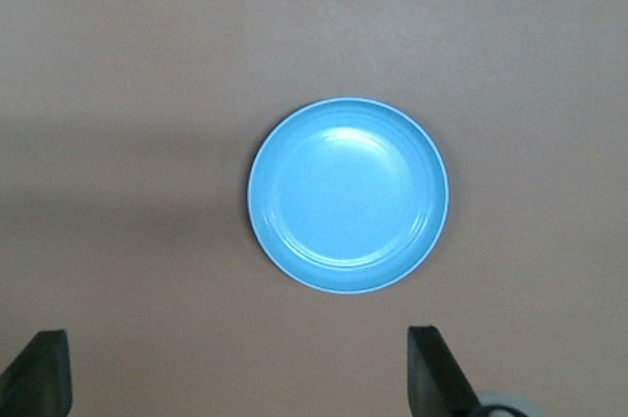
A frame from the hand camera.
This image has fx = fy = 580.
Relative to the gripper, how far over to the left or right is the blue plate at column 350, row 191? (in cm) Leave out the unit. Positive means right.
8.7
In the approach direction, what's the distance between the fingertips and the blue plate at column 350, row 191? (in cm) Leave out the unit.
41.5
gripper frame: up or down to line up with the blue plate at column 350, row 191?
down
